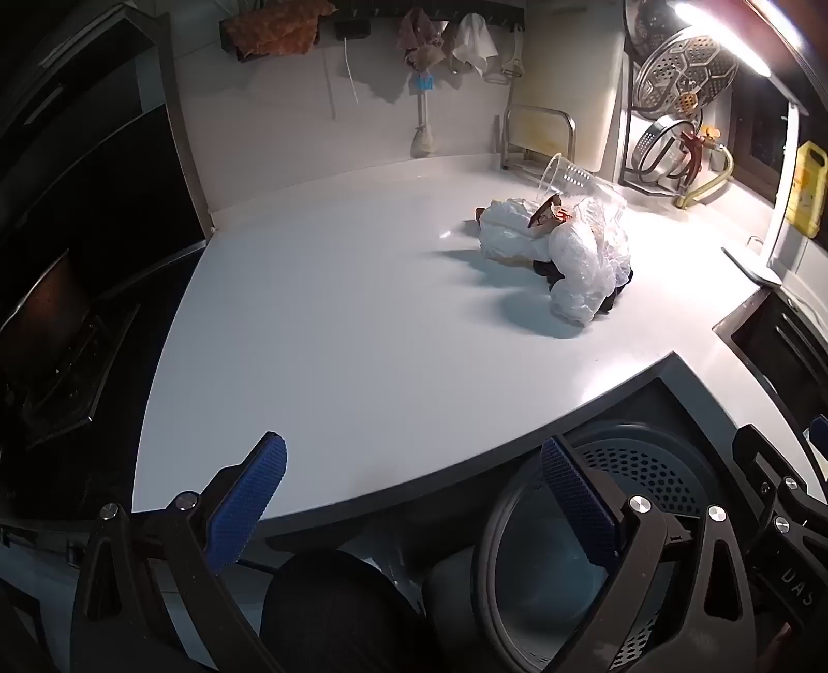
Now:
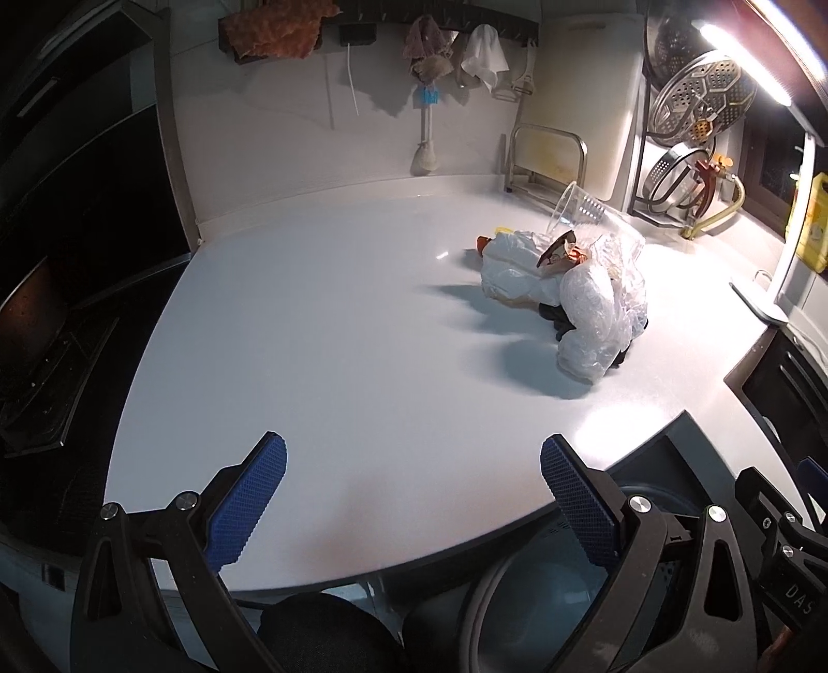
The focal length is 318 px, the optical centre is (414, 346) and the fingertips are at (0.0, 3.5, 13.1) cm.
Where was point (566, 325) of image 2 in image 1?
[557, 277]
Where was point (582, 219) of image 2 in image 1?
[574, 191]
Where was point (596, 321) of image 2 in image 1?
[581, 269]
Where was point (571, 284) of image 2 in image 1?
[557, 239]
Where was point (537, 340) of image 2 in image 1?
[532, 292]
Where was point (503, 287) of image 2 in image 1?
[499, 248]
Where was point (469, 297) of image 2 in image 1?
[469, 259]
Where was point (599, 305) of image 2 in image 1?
[582, 254]
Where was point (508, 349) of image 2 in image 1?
[506, 300]
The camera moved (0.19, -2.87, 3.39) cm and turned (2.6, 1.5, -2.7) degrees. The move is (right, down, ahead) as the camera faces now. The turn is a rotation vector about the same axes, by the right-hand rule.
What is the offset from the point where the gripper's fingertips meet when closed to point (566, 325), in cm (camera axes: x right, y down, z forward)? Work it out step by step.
In image 1: (557, 277)
Lens distortion: too large to triangulate
Depth ≈ 25.9 cm
Right of the camera ≈ 13.6 cm
Down from the camera ≈ -1.9 cm
Offset = (right, down, depth) - fingertips = (13.6, -1.9, 25.9) - (0.0, 3.5, 13.1) = (13.6, -5.4, 12.8) cm
Between the fingers? no
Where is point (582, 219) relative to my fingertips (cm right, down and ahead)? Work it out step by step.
In image 1: (574, 191)
Lens distortion: too large to triangulate
Depth ≈ 25.2 cm
Right of the camera ≈ 15.9 cm
Down from the camera ≈ -12.0 cm
Offset = (right, down, depth) - fingertips = (15.9, -12.0, 25.2) - (0.0, 3.5, 13.1) = (15.9, -15.5, 12.1) cm
Between the fingers? no
